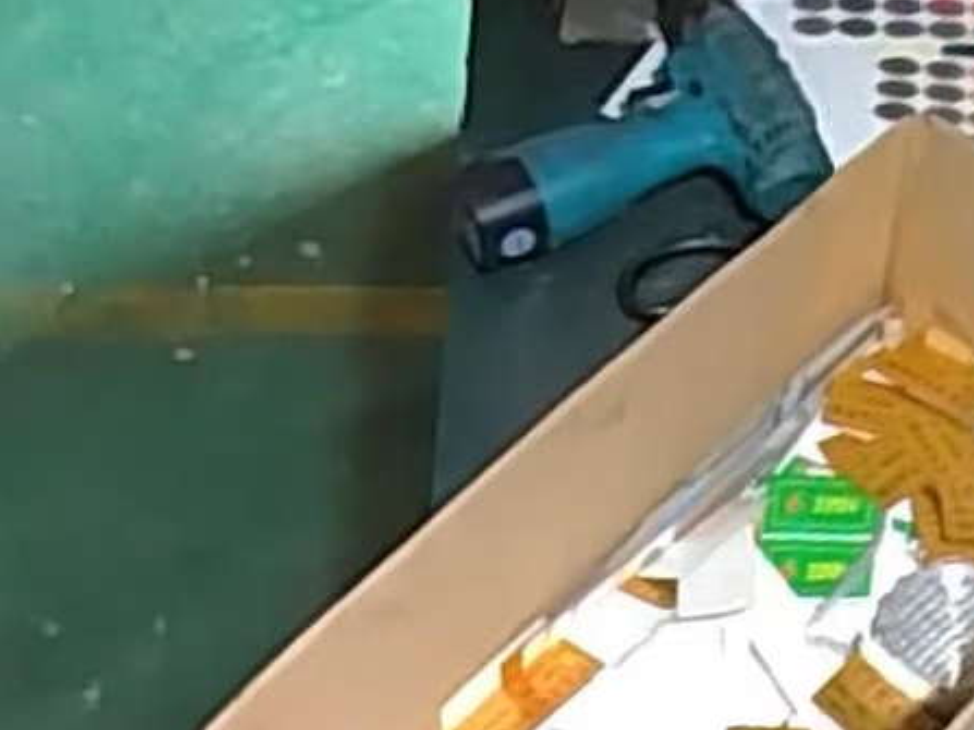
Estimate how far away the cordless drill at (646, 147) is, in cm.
93.8
